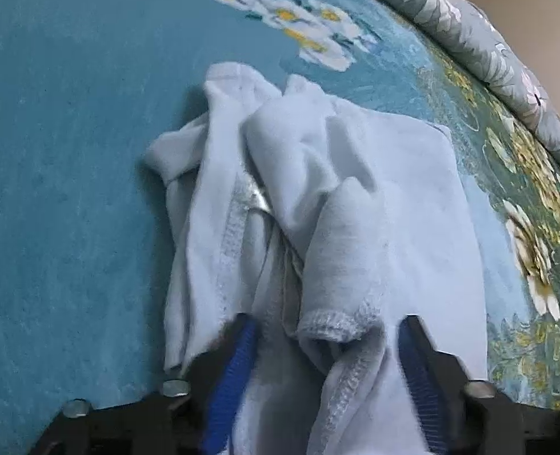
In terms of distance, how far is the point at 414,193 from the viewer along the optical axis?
0.657ft

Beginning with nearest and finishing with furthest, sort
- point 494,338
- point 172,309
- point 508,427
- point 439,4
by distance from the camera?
point 508,427
point 172,309
point 494,338
point 439,4

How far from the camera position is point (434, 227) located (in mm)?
193

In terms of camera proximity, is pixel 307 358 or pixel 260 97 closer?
pixel 307 358

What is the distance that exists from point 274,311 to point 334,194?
47 millimetres

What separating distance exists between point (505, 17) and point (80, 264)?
3.364m

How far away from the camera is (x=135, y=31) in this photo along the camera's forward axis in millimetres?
189

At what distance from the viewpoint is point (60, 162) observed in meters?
0.133

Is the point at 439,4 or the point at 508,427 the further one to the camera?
the point at 439,4

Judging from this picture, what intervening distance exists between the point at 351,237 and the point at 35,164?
0.137 meters

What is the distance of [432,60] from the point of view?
484mm

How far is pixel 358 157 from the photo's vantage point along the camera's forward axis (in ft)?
0.511

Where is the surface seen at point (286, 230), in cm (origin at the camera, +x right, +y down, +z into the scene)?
(0.2, 0.1, 12.8)

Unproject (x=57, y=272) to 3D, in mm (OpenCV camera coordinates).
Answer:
(-87, 17, 116)

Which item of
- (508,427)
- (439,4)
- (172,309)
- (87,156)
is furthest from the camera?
(439,4)

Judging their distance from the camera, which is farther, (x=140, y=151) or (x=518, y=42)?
(x=518, y=42)

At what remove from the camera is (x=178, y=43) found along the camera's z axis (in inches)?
8.08

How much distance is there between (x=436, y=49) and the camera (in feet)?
1.732

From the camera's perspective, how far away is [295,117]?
0.522 ft

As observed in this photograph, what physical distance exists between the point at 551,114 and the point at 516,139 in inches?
14.25

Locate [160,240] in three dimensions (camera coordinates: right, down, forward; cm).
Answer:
(-5.2, 0.5, 14.6)

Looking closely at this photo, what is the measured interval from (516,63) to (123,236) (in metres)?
0.970

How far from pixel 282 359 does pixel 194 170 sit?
0.087m
